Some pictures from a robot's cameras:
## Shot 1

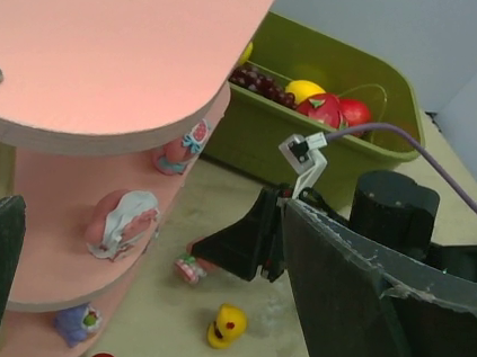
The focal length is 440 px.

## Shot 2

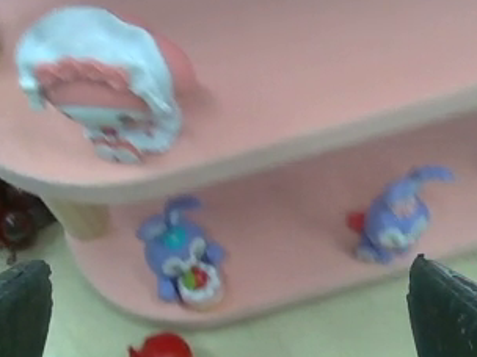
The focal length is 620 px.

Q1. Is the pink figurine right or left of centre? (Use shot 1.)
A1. Left.

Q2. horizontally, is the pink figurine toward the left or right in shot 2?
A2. Left.

